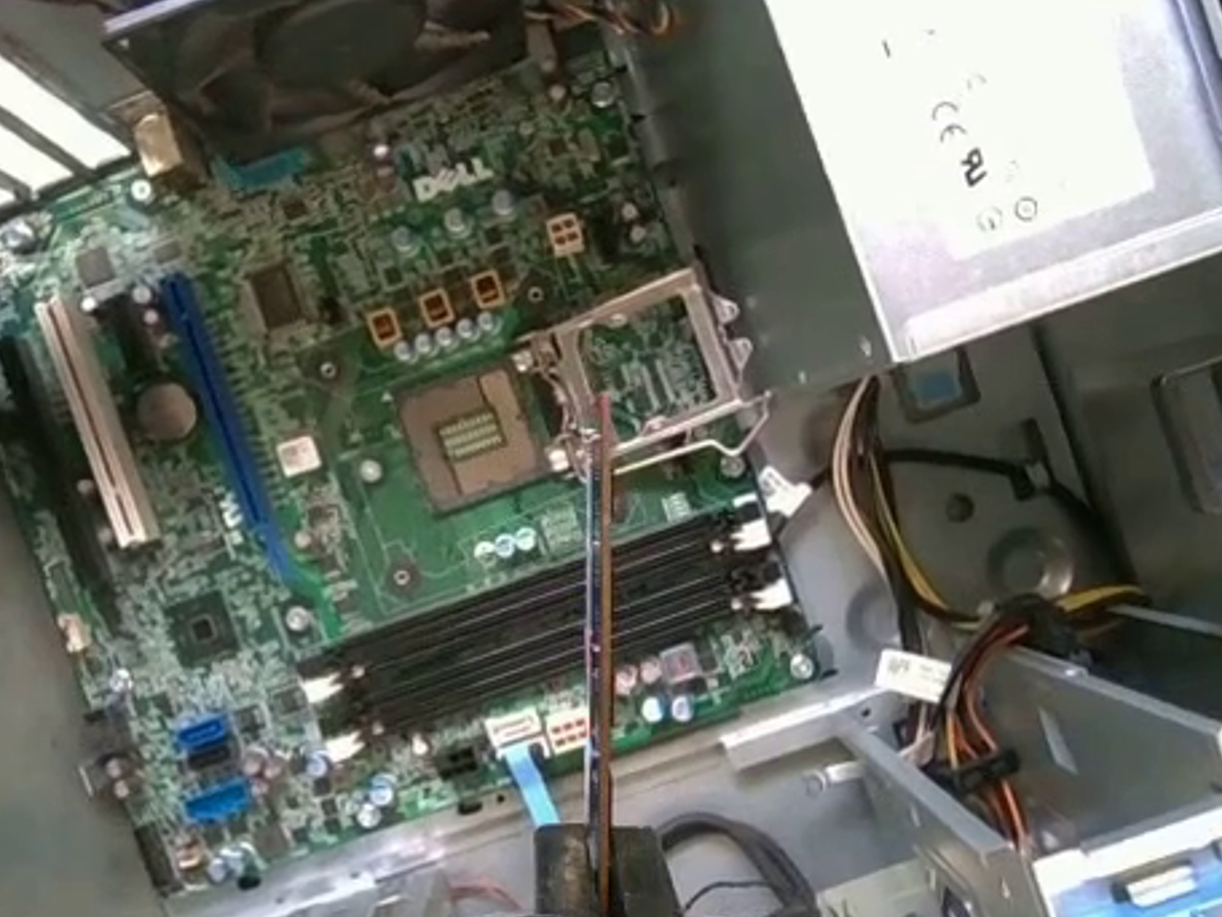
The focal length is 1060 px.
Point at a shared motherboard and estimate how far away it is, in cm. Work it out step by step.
Position in the image: (288, 390)
Opposite edges: (45, 571), (740, 361)
Size in pixels = sqrt((740 - 45)^2 + (571 - 361)^2) = 726 px
True size ≈ 24.5 cm
Distance from the camera = focal length * true size / size in pixels = 1060 * 24.5 / 726 = 35.8 cm
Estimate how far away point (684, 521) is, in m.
0.352
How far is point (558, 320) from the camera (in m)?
0.354
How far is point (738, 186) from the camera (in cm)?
28.3
